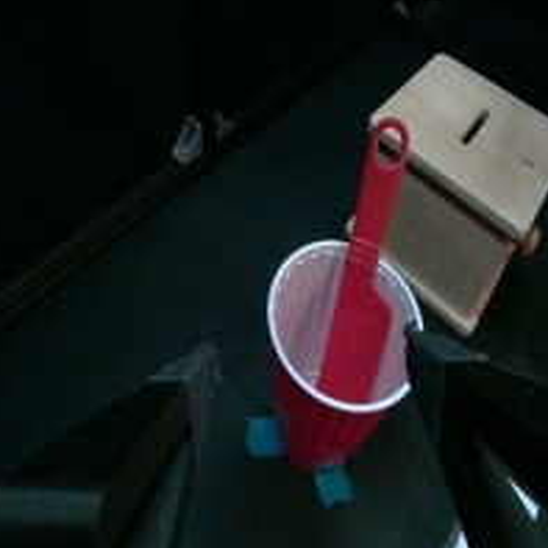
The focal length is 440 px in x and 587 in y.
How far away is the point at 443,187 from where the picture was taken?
1.188 ft

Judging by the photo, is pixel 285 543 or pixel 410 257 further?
pixel 410 257

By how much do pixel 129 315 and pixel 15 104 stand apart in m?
0.15

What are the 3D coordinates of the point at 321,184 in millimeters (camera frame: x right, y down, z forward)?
(53, -74, 485)

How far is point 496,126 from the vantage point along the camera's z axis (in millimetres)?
393

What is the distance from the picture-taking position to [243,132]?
49.9 cm

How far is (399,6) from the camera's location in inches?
27.18

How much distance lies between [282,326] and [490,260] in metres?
0.19

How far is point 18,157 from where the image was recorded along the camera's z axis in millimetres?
333

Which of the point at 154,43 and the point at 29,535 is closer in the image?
the point at 29,535

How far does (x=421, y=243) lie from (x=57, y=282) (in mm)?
325

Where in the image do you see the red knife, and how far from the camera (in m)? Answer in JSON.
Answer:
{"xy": [363, 271], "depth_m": 0.293}

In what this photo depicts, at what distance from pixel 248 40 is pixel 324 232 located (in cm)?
17.3

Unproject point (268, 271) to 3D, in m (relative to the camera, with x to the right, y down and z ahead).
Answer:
(-0.005, -0.002, 0.417)

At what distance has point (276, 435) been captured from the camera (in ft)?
1.10

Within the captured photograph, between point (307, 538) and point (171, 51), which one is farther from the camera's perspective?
point (171, 51)

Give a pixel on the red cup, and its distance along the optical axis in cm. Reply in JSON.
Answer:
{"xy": [321, 424], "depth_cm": 25.3}

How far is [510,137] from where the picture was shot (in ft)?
1.27

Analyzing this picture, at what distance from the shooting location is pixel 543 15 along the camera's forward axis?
709 millimetres
